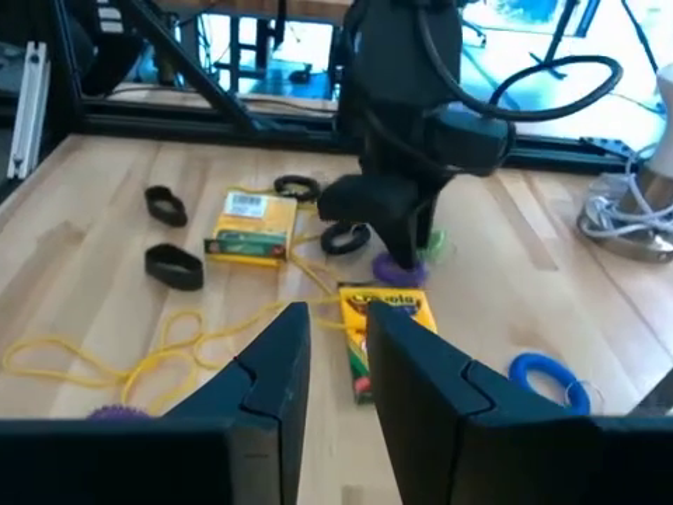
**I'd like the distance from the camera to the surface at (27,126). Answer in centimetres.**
It's roughly 46.4 centimetres from the lens.

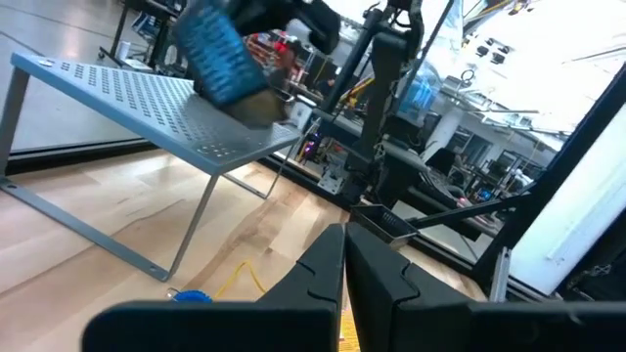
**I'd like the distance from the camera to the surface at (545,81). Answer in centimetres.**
It's roughly 331.0 centimetres from the lens.

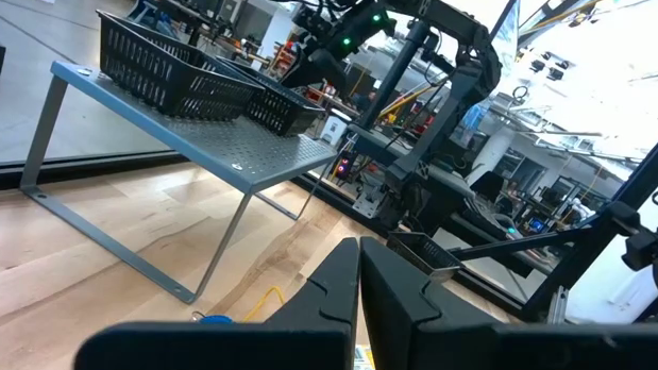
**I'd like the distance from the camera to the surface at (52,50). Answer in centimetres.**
It's roughly 300.6 centimetres from the lens.

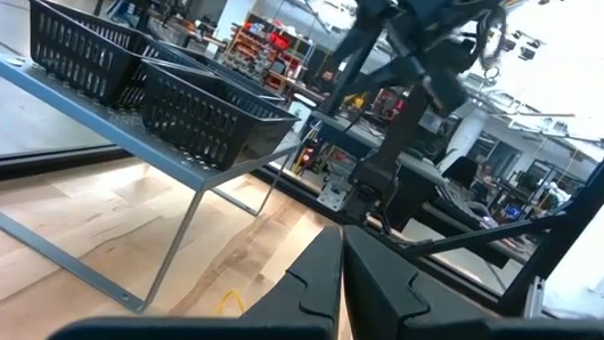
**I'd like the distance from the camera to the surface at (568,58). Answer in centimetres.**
It's roughly 327.9 centimetres from the lens.

